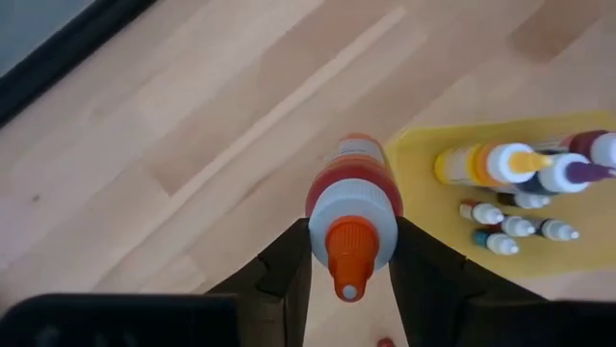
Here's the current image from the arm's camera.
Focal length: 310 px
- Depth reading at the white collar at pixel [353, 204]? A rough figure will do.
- Estimated at 10 cm.
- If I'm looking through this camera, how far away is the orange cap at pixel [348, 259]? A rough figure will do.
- The orange cap at pixel [348, 259] sits about 8 cm away.
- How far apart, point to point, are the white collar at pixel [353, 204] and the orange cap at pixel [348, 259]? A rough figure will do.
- I get 2 cm.
